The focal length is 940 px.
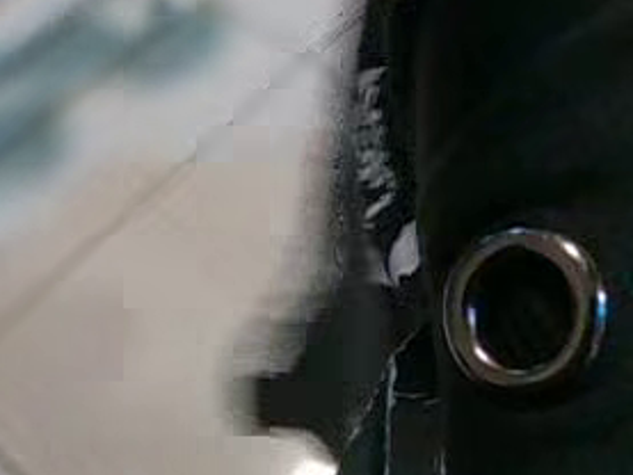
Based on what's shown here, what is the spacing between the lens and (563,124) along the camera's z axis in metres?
0.07

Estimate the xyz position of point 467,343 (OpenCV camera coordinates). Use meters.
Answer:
(0.011, 0.008, 0.067)

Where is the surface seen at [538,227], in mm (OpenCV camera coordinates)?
(16, -1, 66)

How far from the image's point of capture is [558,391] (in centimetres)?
6.3

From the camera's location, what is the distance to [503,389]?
65 millimetres

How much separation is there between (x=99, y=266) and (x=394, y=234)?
827mm

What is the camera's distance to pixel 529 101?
6.8cm

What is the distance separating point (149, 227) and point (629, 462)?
35.01 inches

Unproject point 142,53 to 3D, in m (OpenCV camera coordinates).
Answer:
(-0.194, -0.207, 1.047)

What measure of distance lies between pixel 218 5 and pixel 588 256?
106.1cm

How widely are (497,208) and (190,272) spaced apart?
2.784 feet

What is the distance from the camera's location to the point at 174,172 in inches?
37.92

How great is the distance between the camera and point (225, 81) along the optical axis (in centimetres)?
101.9

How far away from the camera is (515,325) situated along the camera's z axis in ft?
0.21

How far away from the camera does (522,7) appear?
0.231ft

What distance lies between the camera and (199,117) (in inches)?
39.20

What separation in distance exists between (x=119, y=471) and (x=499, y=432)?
79.2 cm
